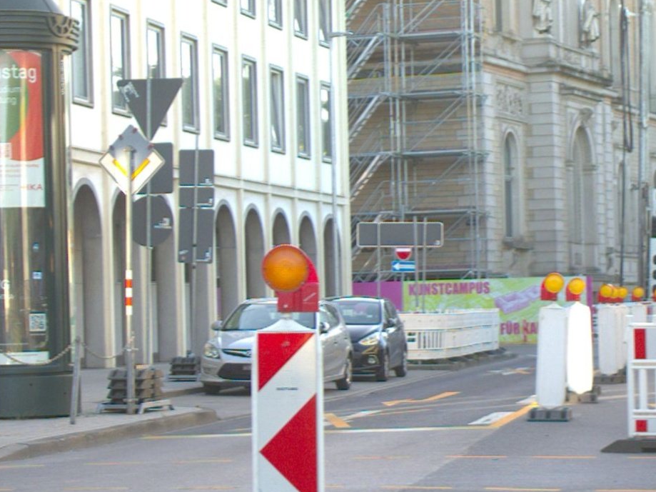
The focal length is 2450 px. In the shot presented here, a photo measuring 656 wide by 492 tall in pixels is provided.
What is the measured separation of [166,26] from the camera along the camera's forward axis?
5215cm

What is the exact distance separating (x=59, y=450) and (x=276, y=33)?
3998cm

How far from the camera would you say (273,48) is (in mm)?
61223

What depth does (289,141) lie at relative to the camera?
62.1m

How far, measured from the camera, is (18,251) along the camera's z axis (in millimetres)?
26516

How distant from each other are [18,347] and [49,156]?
2.10m

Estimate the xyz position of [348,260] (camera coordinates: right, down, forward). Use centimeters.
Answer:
(59, 41, 6963)

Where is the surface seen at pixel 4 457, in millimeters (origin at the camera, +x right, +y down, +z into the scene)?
(-2799, 1815, 21105)

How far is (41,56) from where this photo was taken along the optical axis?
26.6 metres

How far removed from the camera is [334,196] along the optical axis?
6628 centimetres

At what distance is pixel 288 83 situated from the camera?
6209cm

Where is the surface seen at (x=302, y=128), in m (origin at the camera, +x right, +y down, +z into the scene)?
(-0.66, -3.03, 63.92)

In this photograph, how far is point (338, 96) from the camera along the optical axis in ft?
220

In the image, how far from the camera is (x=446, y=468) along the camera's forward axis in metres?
18.5
